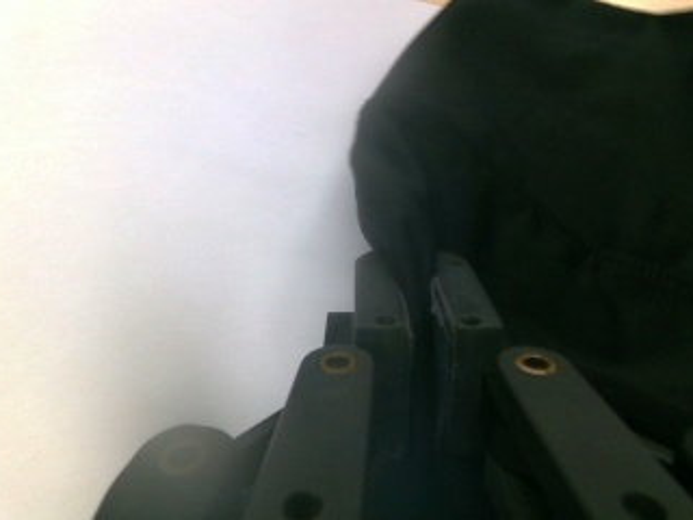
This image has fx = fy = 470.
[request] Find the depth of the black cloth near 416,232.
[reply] The black cloth near 416,232 is at a depth of 10.4 centimeters.
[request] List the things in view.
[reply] Black cloth, white surface, dark gripper fingers
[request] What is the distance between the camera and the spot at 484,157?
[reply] From the viewpoint of this photo, the spot at 484,157 is 14.1 centimeters away.
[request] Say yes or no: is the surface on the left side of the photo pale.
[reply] Yes, it's whitish
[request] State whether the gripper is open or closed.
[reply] Nearly closed, with cloth between the fingers
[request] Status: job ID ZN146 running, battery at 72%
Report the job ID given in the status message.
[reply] ZN146
